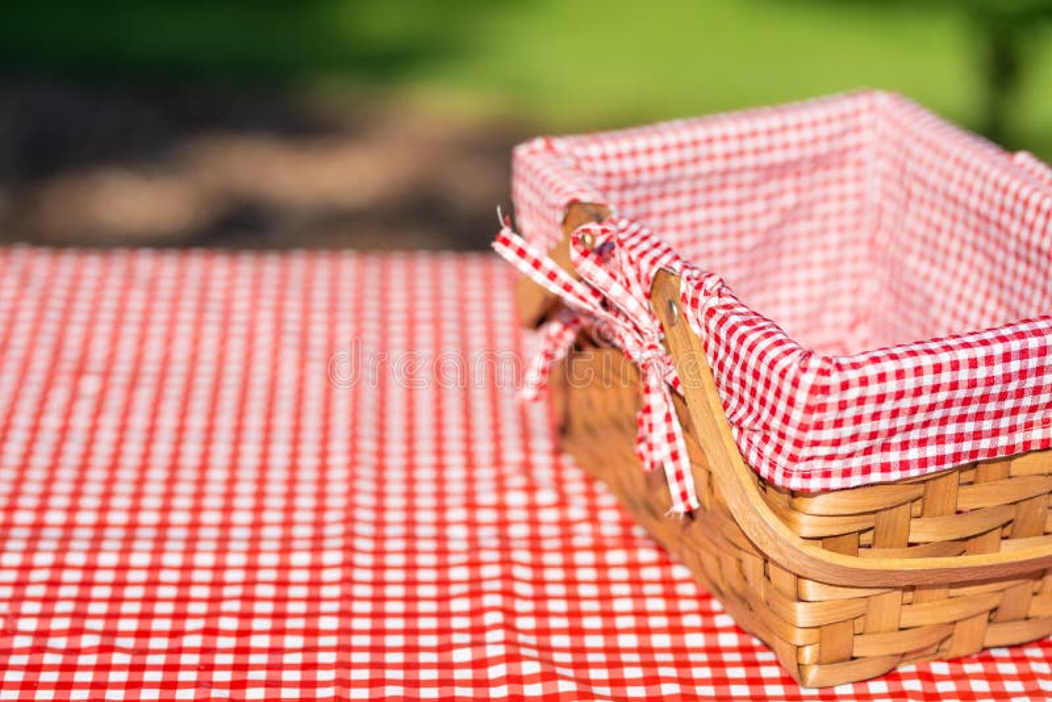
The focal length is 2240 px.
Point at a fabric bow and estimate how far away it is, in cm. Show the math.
Pixel: (617, 325)
Opposite edges: (506, 220), (696, 506)
Apparent span = √((696 - 506)² + (506 - 220)²) = 343 px
Real span ≈ 14.0 cm
Depth = focal length × real span / apparent span = 2240 × 14.0 / 343 = 91.4 cm
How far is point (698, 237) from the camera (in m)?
1.061
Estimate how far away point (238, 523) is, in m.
0.981
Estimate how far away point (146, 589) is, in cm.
93.9
